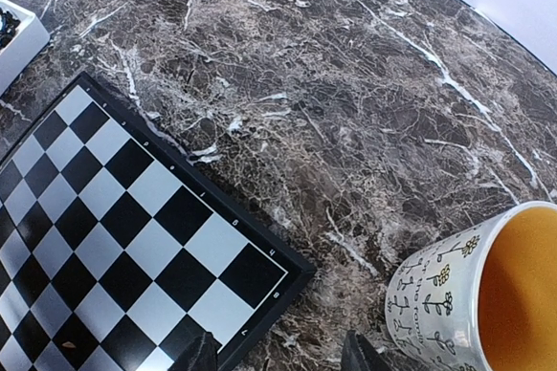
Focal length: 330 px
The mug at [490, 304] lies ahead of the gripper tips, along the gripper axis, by 59 mm.
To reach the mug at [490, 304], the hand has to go right.
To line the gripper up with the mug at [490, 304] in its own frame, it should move 135 mm to the right and 55 mm down.
